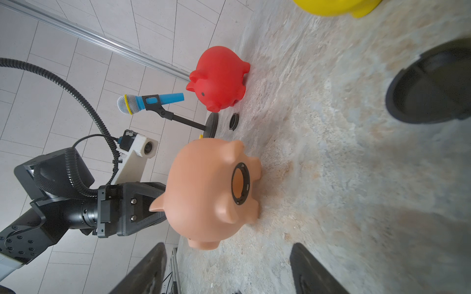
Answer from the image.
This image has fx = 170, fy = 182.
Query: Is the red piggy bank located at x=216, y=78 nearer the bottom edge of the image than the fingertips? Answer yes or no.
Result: no
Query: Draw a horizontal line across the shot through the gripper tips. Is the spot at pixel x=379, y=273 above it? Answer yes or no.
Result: no
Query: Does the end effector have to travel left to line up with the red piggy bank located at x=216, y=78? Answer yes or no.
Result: yes
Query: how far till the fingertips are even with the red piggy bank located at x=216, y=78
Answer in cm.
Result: 28.8 centimetres
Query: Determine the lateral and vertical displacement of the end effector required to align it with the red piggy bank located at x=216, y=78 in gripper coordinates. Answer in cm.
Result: 2.5 centimetres to the left; 7.0 centimetres up
